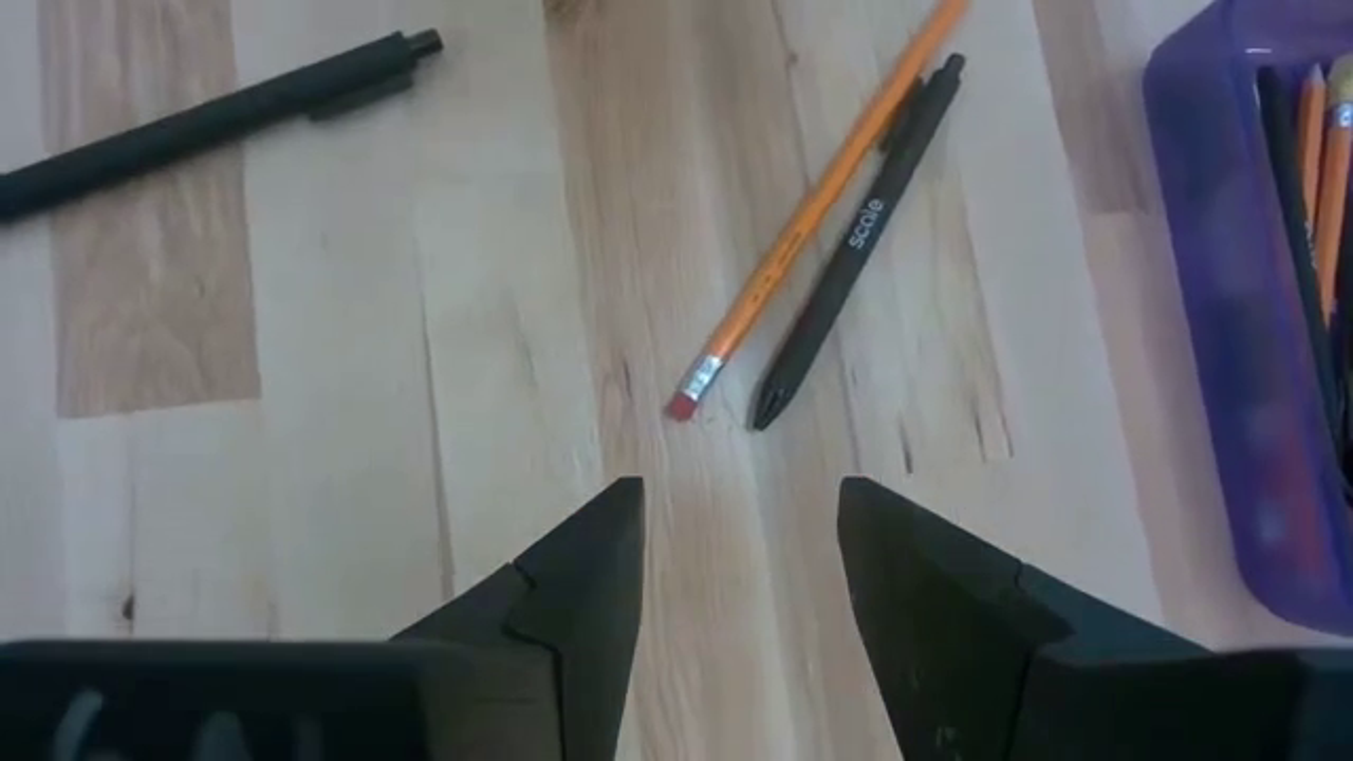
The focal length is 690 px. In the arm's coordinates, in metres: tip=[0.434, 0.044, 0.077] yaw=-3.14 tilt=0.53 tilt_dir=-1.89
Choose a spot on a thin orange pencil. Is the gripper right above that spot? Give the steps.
Thin orange pencil: pixel (1313, 87)
Going straight down, the gripper lands at: (659, 494)
Offset right in the image ≈ 0.246 m
Offset up in the image ≈ 0.153 m
Image right, in the arm's axes = (cos(yaw), sin(yaw)) = (cos(-3.14), sin(-3.14)) = (-1.000, -0.002)
Image up, in the arm's axes = (-sin(yaw), cos(yaw)) = (0.002, -1.000)
Move = offset right × image right + offset up × image up = 0.246 × (-1.000, -0.002) + 0.153 × (0.002, -1.000) = (-0.246, -0.153) m
New position = tip + move = (0.434, 0.044) + (-0.246, -0.153) = (0.188, -0.109) m
Distance to move = √((-0.246)² + (-0.153)²) = 0.290 m
Lined up (within 0.02 m)? 0.290 ≥ 0.02, so no
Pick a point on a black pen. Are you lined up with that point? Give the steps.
Black pen: pixel (918, 123)
Going straight down, the gripper lands at: (659, 494)
Offset right in the image ≈ 0.083 m
Offset up in the image ≈ 0.120 m
Image right, in the arm's axes = (cos(yaw), sin(yaw)) = (cos(-3.14), sin(-3.14)) = (-1.000, -0.002)
Image up, in the arm's axes = (-sin(yaw), cos(yaw)) = (0.002, -1.000)
Move = offset right × image right + offset up × image up = 0.083 × (-1.000, -0.002) + 0.120 × (0.002, -1.000) = (-0.083, -0.120) m
New position = tip + move = (0.434, 0.044) + (-0.083, -0.120) = (0.351, -0.076) m
Distance to move = √((-0.083)² + (-0.120)²) = 0.146 m
Lined up (within 0.02 m)? 0.146 ≥ 0.02, so no
